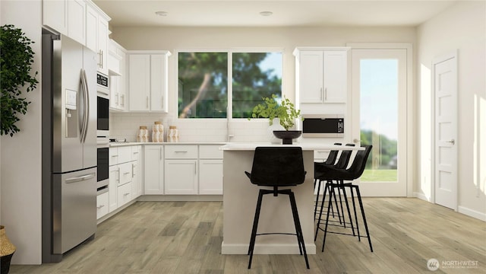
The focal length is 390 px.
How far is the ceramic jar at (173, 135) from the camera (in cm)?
667.6
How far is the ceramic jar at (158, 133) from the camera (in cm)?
665.6
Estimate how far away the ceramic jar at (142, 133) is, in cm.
662.5
